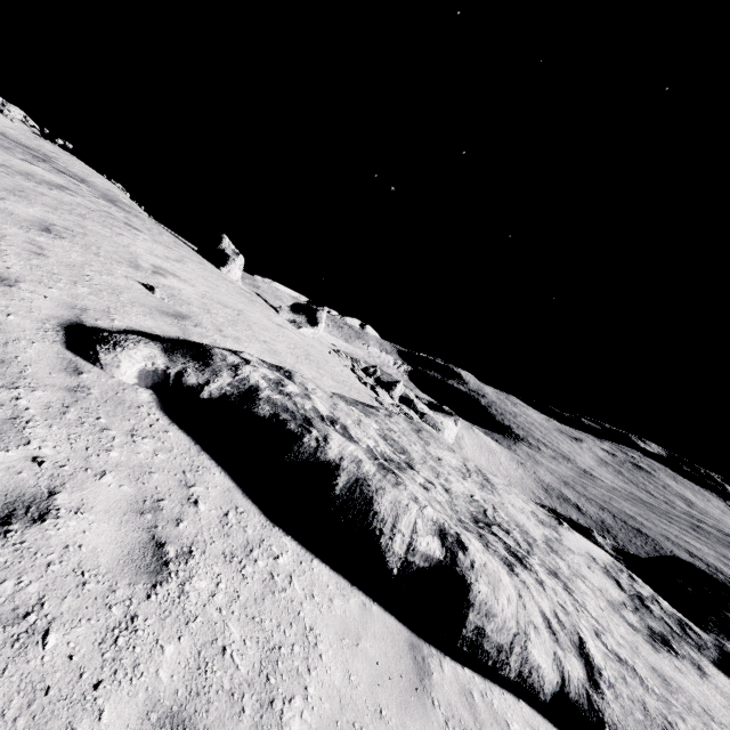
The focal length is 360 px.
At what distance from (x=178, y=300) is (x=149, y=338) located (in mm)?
3686

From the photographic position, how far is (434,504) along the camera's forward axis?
6.92 m

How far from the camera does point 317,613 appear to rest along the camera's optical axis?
12.5 feet

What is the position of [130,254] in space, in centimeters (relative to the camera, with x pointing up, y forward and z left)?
(322, 1068, 686)

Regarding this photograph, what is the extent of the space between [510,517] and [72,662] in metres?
10.6

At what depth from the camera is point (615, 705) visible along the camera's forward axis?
5293mm

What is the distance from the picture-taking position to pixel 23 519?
2.76m

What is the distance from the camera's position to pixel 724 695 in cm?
811

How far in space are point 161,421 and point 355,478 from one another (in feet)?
9.04

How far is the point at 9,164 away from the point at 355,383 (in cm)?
1602

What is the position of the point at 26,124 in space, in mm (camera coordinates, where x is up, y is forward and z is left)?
(24092, 36625, 33935)

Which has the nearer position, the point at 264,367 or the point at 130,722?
the point at 130,722

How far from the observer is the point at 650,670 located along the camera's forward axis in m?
7.04

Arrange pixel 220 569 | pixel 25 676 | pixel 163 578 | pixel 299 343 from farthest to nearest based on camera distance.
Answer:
pixel 299 343
pixel 220 569
pixel 163 578
pixel 25 676

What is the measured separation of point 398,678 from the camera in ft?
12.4

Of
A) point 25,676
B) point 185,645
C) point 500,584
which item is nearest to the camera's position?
point 25,676

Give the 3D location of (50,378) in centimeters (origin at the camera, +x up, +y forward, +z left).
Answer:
(-15, 421, 363)

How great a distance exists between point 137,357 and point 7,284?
82.7 inches

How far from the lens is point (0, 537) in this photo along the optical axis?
2564mm

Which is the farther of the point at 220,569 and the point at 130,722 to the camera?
the point at 220,569

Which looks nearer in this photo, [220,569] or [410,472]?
[220,569]

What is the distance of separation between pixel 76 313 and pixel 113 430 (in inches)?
113

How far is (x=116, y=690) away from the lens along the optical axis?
2.27 meters
